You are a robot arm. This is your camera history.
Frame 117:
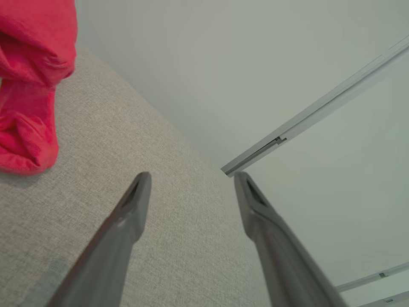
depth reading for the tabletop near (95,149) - 9 inches
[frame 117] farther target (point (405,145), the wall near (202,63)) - point (405,145)
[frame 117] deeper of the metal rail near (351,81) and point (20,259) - the metal rail near (351,81)
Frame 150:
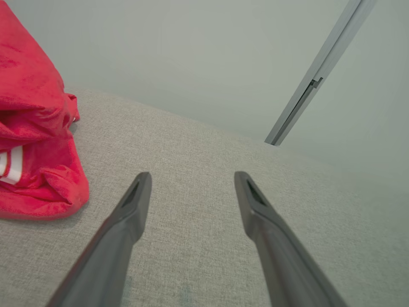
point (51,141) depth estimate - 8 inches
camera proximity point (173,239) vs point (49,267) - point (49,267)
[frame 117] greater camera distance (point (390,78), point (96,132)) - point (390,78)
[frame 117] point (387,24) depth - 22 inches
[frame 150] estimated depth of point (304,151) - 32 inches
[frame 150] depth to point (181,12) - 22 inches
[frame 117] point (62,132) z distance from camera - 8 inches
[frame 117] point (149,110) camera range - 15 inches
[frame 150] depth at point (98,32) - 23 inches
